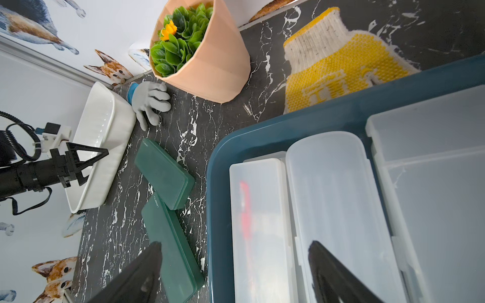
Query: For alignment with the dark green case at x=172, y=182, would you move the gripper left or right?
Result: Left.
Query: What's nearer the fingertips, the yellow dotted glove at x=341, y=61 or the blue tub at x=342, y=114?
Result: The blue tub.
Query: In gripper-forward terms, how far away is the dark green case at x=172, y=182 from the tips? Answer in centimetres.
Result: 21.5 cm.
